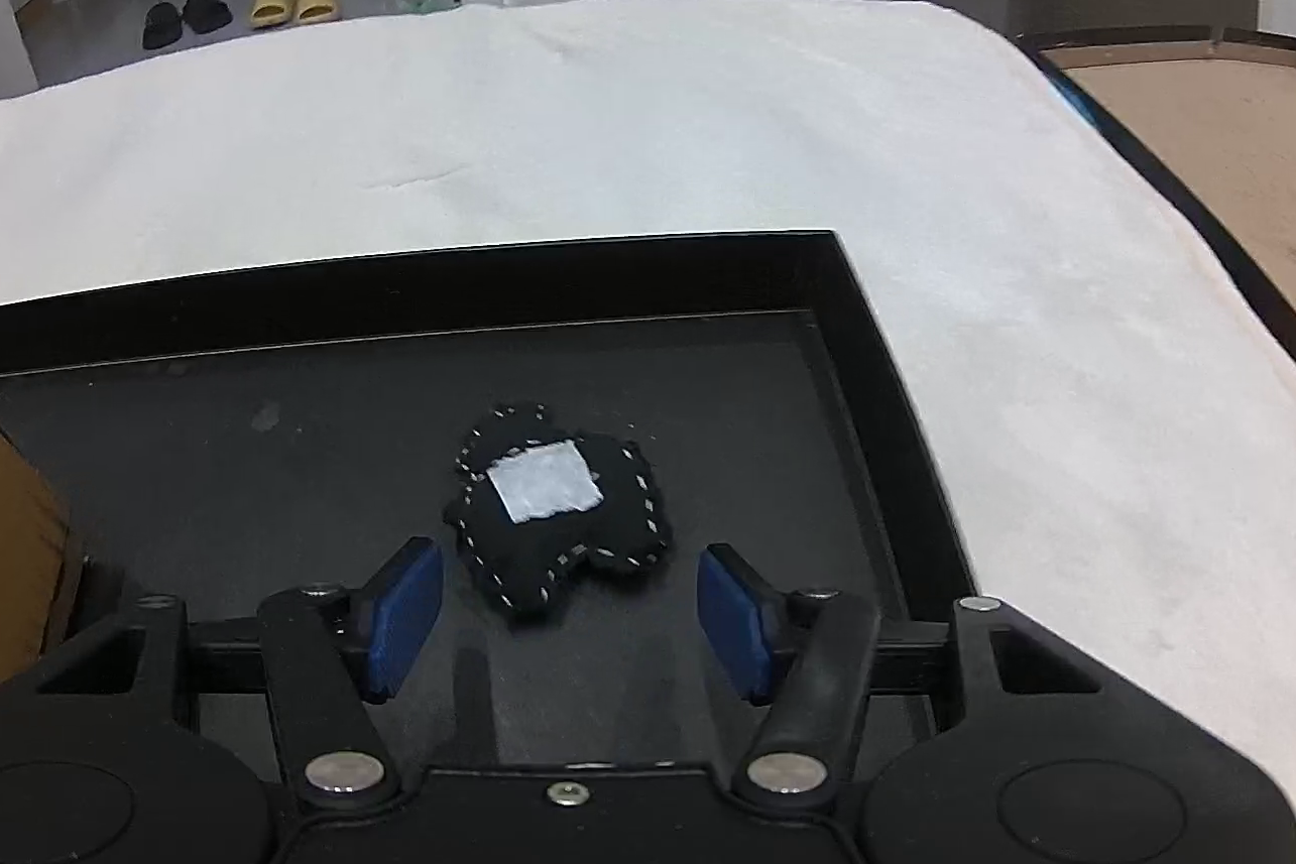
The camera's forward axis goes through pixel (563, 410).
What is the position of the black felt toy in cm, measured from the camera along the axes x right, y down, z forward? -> -0.3, 3.3, 18.3
